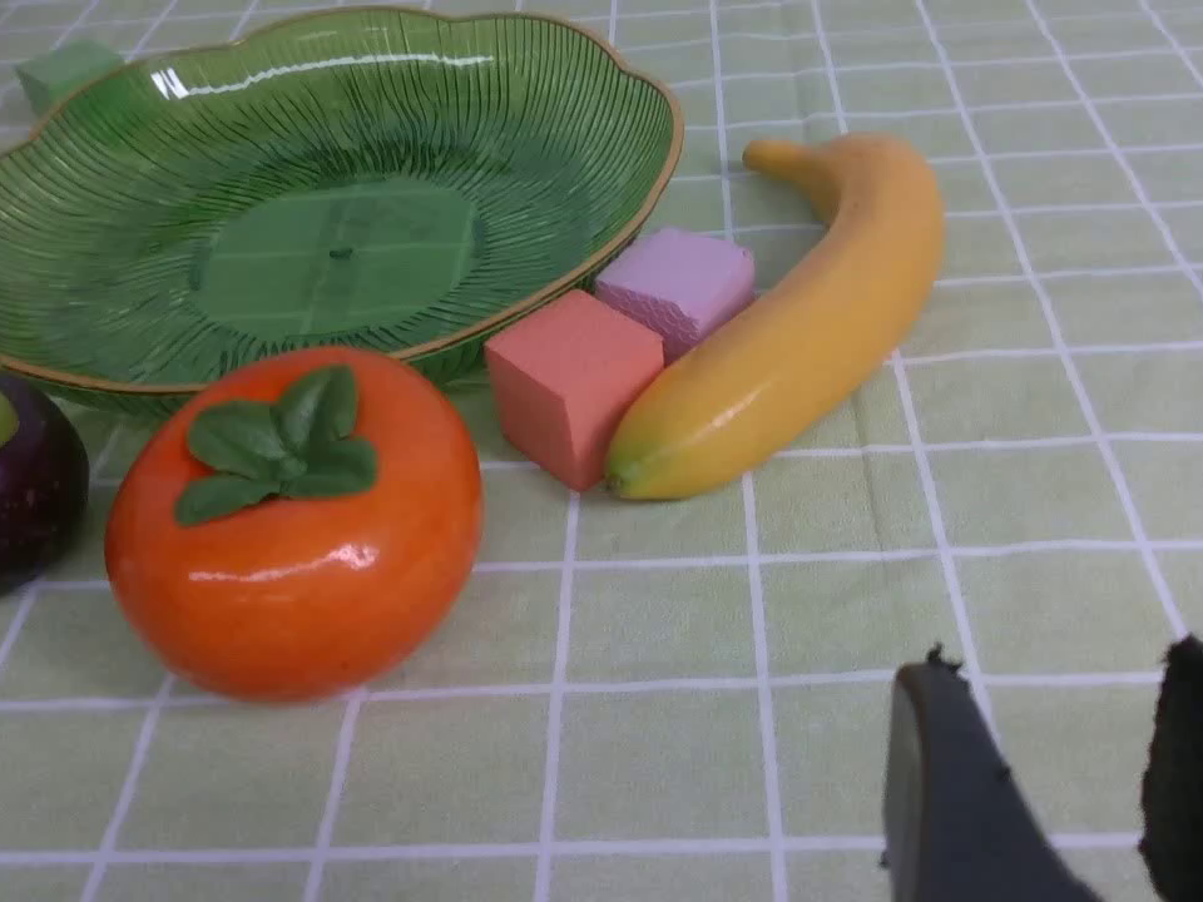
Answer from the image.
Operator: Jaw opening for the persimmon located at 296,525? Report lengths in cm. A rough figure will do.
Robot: 8
